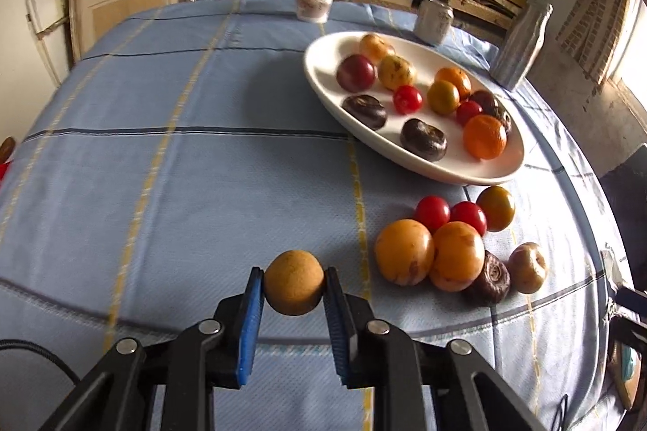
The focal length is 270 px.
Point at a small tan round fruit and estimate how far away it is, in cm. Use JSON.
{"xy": [295, 275], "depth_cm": 10.7}
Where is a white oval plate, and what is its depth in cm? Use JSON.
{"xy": [337, 42], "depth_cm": 27.9}
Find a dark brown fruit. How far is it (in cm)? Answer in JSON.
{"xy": [488, 289], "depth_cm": 14.4}
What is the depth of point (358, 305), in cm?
9.0
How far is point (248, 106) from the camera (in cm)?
24.1
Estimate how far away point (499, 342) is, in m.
0.141
